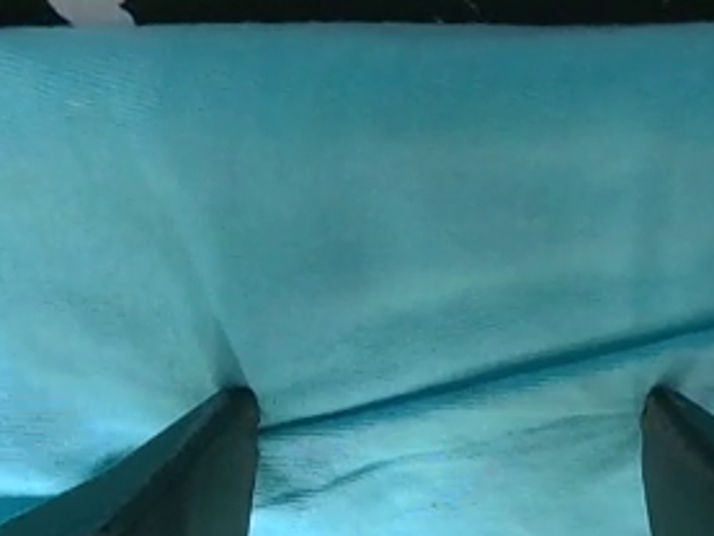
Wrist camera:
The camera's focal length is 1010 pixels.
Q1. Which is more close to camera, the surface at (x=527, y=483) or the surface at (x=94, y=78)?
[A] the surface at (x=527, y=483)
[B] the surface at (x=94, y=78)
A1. [B]

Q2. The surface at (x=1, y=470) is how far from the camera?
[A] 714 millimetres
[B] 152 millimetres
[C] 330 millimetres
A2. [B]

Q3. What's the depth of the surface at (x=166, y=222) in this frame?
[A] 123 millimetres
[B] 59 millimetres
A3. [A]

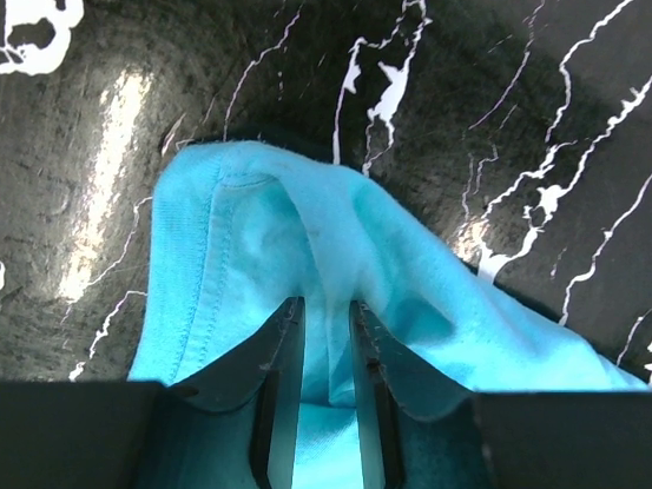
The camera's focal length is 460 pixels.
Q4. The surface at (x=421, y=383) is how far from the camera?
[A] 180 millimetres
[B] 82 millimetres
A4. [B]

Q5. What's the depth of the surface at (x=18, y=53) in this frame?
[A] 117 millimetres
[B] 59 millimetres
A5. [A]

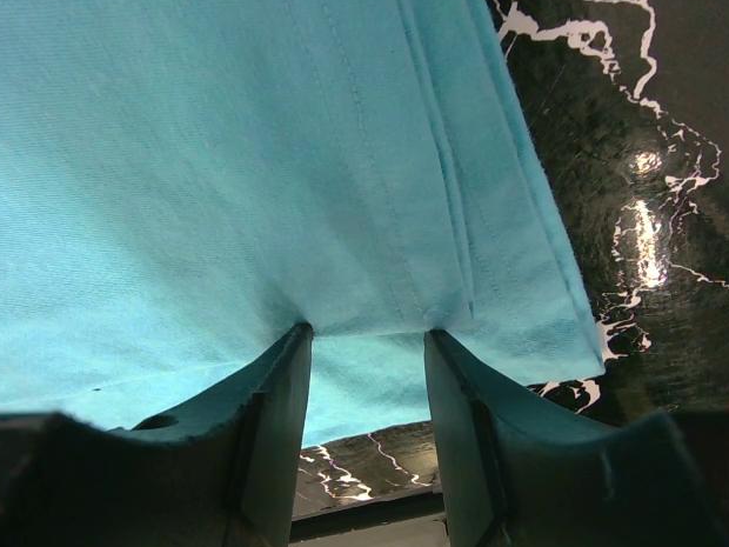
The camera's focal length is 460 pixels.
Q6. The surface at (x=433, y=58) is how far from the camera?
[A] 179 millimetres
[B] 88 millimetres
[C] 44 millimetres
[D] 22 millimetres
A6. [B]

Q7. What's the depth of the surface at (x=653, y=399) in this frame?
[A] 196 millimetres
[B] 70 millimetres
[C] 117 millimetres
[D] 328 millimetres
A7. [A]

